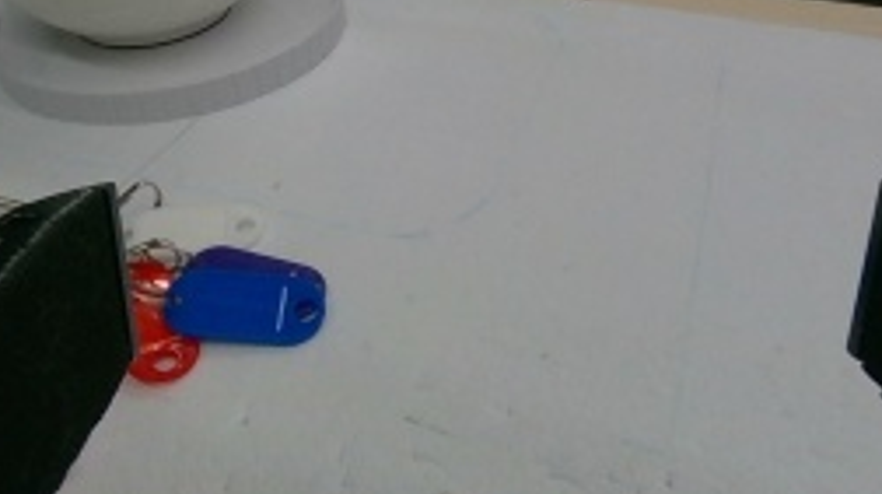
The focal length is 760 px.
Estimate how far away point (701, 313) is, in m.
0.225
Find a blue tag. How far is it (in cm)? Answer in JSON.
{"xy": [246, 296], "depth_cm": 22.0}
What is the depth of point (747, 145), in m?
0.288
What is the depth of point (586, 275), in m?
0.238
